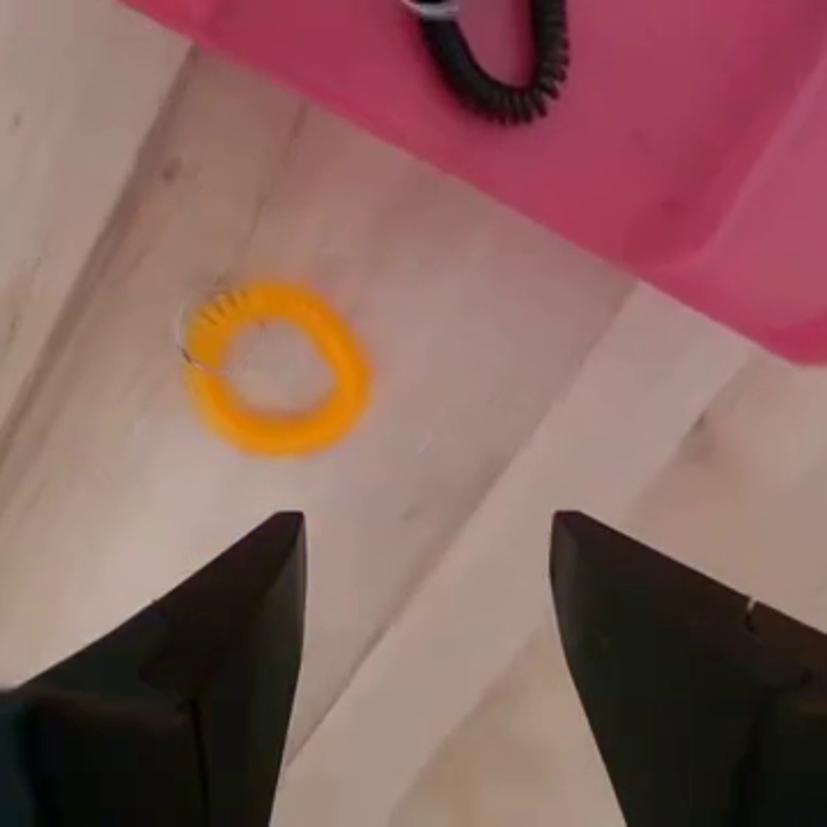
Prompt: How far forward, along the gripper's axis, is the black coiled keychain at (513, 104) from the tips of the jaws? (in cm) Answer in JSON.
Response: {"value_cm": 11.4}

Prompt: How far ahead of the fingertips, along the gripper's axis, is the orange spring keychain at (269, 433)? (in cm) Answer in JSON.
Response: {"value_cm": 11.1}

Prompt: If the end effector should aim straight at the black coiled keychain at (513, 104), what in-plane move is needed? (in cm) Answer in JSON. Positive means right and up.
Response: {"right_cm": 2.8, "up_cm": 6.7}

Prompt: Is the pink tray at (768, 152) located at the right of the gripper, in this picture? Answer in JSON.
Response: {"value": true}

